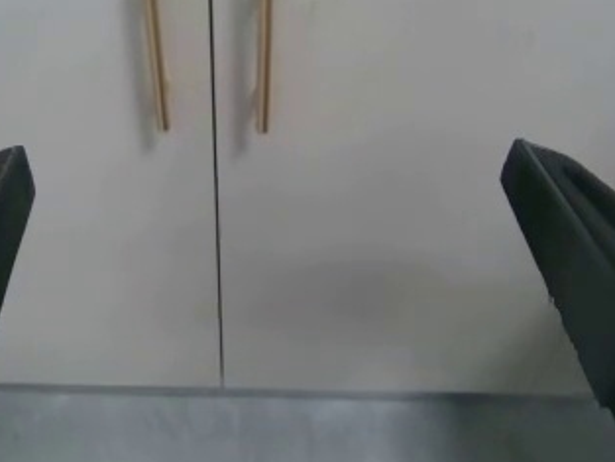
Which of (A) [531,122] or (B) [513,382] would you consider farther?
(B) [513,382]

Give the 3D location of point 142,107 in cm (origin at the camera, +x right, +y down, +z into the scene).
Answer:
(-14.8, -11.1, 55.5)

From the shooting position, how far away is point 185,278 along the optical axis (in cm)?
74.1

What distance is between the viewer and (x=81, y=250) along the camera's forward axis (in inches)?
27.48

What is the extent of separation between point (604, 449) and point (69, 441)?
0.746 m

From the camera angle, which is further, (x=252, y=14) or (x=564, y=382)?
(x=564, y=382)

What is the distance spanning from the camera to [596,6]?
0.510m

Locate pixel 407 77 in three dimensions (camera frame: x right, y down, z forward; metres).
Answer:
(0.083, -0.130, 0.551)

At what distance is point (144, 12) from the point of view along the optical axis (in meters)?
0.464

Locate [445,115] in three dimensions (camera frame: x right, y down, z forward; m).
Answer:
(0.119, -0.103, 0.581)

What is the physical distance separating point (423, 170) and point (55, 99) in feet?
1.137

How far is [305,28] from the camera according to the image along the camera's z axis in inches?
20.22

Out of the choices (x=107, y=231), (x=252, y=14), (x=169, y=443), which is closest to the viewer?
(x=252, y=14)

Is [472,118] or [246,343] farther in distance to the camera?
[246,343]

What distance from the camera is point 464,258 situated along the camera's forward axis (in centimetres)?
71.9

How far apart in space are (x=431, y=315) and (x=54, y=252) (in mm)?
448

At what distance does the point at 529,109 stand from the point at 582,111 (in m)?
0.045

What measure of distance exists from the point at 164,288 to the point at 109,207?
0.463 feet

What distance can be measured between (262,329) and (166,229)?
215 mm

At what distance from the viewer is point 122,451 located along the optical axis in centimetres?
88.1

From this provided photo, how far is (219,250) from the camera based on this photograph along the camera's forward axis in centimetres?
71.1

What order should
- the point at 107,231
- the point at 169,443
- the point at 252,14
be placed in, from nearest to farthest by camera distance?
the point at 252,14, the point at 107,231, the point at 169,443

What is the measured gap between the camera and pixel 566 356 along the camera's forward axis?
2.813 ft
